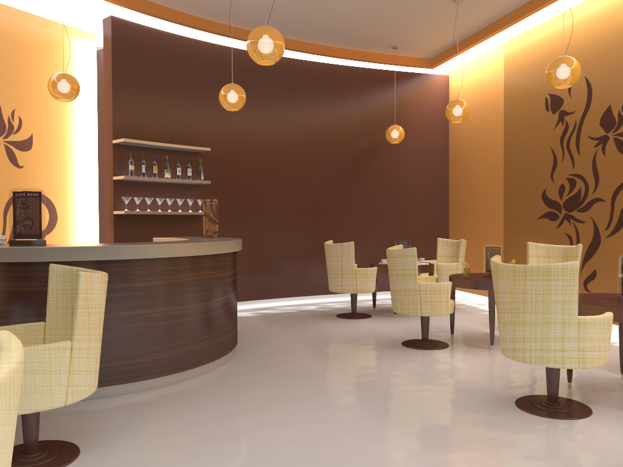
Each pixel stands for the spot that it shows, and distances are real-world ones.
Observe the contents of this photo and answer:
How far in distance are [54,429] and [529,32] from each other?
23.8ft

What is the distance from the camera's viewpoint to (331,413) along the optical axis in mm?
3543

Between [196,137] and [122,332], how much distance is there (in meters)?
4.11

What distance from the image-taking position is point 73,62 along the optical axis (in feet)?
22.9

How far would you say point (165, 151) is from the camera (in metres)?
7.15

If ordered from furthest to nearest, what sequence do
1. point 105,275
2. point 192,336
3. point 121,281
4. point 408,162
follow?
point 408,162, point 192,336, point 121,281, point 105,275

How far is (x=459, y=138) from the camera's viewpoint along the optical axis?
9.06 m

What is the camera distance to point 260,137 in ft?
26.5

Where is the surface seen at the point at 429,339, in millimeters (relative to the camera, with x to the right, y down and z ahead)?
(1250, 1128, 5731)

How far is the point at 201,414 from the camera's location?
3544 mm

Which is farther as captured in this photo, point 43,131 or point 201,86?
point 201,86

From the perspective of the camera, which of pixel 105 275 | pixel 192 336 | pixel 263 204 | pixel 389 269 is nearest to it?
pixel 105 275

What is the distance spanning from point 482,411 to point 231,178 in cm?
522

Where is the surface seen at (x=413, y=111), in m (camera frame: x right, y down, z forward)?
(1.73, -2.07, 9.15)

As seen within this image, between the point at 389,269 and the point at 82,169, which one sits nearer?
the point at 389,269

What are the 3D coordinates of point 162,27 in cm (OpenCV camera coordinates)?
(-199, -275, 719)

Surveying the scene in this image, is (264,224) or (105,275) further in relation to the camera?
(264,224)

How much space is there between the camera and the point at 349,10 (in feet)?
22.8

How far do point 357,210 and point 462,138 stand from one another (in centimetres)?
213

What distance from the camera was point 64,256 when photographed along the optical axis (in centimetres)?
370

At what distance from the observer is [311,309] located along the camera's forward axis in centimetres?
779

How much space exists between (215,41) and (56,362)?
20.3 ft

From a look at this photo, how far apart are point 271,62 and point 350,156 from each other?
180 inches
